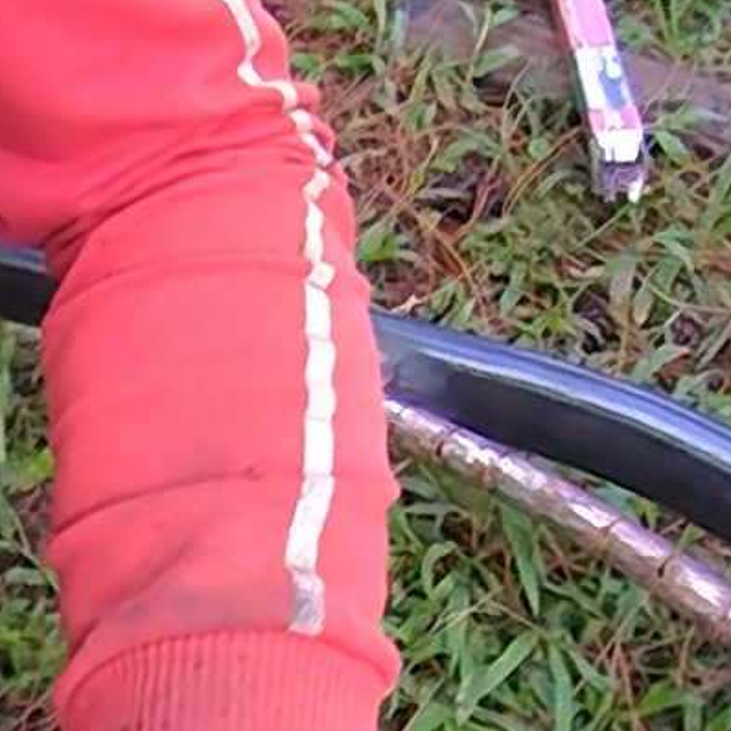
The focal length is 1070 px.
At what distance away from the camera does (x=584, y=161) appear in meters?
0.729

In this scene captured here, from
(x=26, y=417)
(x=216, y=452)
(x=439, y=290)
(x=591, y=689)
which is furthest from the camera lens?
(x=439, y=290)

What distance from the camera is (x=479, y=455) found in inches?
17.63

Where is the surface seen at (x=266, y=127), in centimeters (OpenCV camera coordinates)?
(-2.5, -5.9, 26.7)

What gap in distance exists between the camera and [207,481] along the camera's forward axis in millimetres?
219

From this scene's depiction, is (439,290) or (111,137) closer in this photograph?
(111,137)

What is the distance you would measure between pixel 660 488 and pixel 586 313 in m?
0.211

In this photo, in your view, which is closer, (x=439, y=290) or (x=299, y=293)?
(x=299, y=293)

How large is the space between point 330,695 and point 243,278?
96mm

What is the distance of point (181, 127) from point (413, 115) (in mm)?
546

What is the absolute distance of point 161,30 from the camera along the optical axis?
9.49 inches

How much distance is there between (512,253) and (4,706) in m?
0.388

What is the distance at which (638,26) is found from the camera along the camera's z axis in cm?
82.7

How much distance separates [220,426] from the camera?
226 millimetres

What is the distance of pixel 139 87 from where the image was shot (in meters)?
0.243

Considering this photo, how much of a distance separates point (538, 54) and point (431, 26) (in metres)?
0.084

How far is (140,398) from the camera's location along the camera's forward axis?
0.762 ft

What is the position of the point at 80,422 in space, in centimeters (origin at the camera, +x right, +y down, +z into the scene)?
(-6.4, 1.3, 24.1)

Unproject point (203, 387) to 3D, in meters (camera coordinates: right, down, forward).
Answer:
(-0.035, 0.005, 0.230)

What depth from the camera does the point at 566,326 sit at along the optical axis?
0.632 metres

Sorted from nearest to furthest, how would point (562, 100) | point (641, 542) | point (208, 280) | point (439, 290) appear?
1. point (208, 280)
2. point (641, 542)
3. point (439, 290)
4. point (562, 100)

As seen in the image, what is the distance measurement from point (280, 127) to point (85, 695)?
142 mm

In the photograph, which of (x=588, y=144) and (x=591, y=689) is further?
(x=588, y=144)
